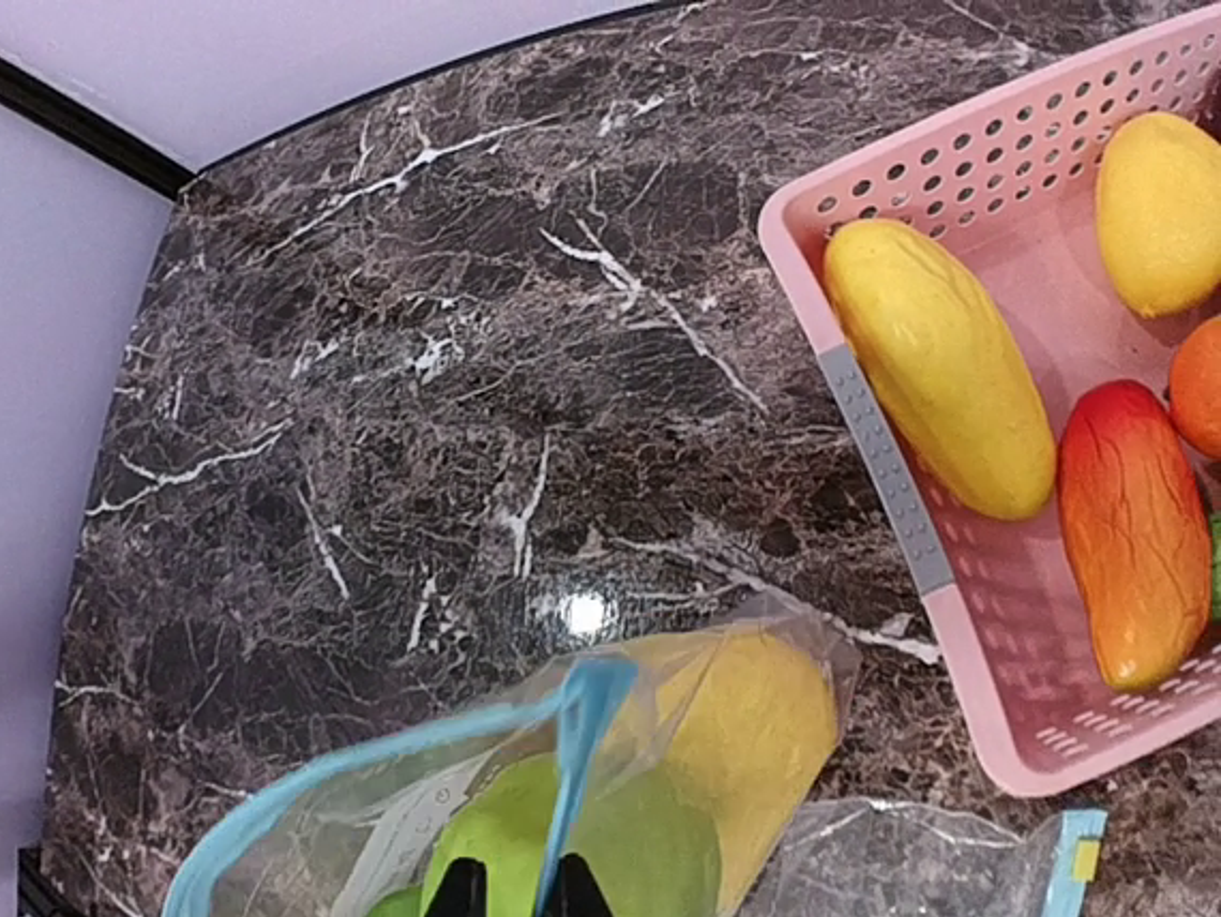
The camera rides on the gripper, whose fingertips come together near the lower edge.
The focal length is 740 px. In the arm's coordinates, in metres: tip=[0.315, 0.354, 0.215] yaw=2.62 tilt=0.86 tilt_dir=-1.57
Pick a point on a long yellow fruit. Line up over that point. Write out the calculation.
Long yellow fruit: pixel (943, 363)
Going straight down, the gripper lands at: (782, 769)
Gap right in the picture ≈ 0.078 m
Gap up in the picture ≈ 0.125 m
Picture right, in the arm's axes = (cos(yaw), sin(yaw)) = (cos(2.62), sin(2.62)) = (-0.867, 0.498)
Picture up, in the arm's axes = (-sin(yaw), cos(yaw)) = (-0.498, -0.867)
Move = gap right * picture right + gap up * picture up = 0.078 * (-0.867, 0.498) + 0.125 * (-0.498, -0.867) = (-0.130, -0.070) m
Goal = tip + move = (0.315, 0.354) + (-0.130, -0.070) = (0.185, 0.284) m
Distance to move = sqrt((-0.130)^2 + (-0.070)^2) = 0.148 m
Lined up to begin with (within 0.02 m)? 0.148 >= 0.02, so no
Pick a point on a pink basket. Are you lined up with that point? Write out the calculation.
Pink basket: pixel (995, 172)
Going straight down, the gripper lands at: (782, 769)
Gap right in the picture ≈ 0.124 m
Gap up in the picture ≈ 0.212 m
Picture right, in the arm's axes = (cos(yaw), sin(yaw)) = (cos(2.62), sin(2.62)) = (-0.867, 0.498)
Picture up, in the arm's axes = (-sin(yaw), cos(yaw)) = (-0.498, -0.867)
Move = gap right * picture right + gap up * picture up = 0.124 * (-0.867, 0.498) + 0.212 * (-0.498, -0.867) = (-0.213, -0.122) m
Goal = tip + move = (0.315, 0.354) + (-0.213, -0.122) = (0.102, 0.232) m
Distance to move = sqrt((-0.213)^2 + (-0.122)^2) = 0.245 m
Lined up (within 0.02 m)? 0.245 >= 0.02, so no
